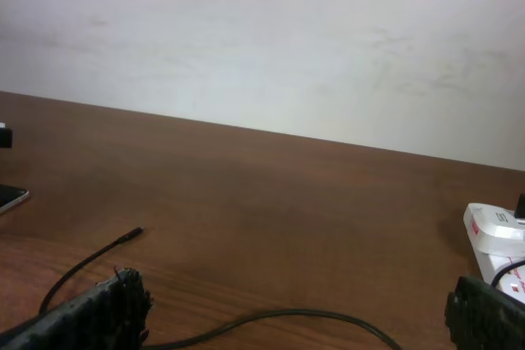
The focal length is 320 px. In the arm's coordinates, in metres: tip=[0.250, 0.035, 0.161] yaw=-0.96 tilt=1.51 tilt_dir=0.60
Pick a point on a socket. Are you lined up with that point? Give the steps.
Socket: pixel (524, 269)
Where the gripper would land if lowered vertically: below the image
Gap right in the image ~ 0.231 m
Gap up in the image ~ 0.166 m
Image right, in the arm's axes = (cos(yaw), sin(yaw)) = (cos(-0.96), sin(-0.96)) = (0.574, -0.819)
Image up, in the arm's axes = (-sin(yaw), cos(yaw)) = (0.819, 0.574)
Move = gap right * image right + gap up * image up = 0.231 * (0.574, -0.819) + 0.166 * (0.819, 0.574) = (0.269, -0.094) m
New position = tip + move = (0.250, 0.035) + (0.269, -0.094) = (0.519, -0.059) m
Length of the move = sqrt(0.269**2 + (-0.094)**2) = 0.285 m
Lined up (within 0.02 m)? 0.285 >= 0.02, so no
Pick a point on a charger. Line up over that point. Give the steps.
Charger: pixel (87, 261)
Where the gripper would land if lowered vertically: below the image
Gap right in the image ~ -0.205 m
Gap up in the image ~ 0.171 m
Image right, in the arm's axes = (cos(yaw), sin(yaw)) = (cos(-0.96), sin(-0.96)) = (0.574, -0.819)
Image up, in the arm's axes = (-sin(yaw), cos(yaw)) = (0.819, 0.574)
Move = gap right * image right + gap up * image up = -0.205 * (0.574, -0.819) + 0.171 * (0.819, 0.574) = (0.022, 0.266) m
New position = tip + move = (0.250, 0.035) + (0.022, 0.266) = (0.272, 0.301) m
Length of the move = sqrt(0.022**2 + 0.266**2) = 0.267 m
Lined up already (within 0.02 m)? 0.267 >= 0.02, so no
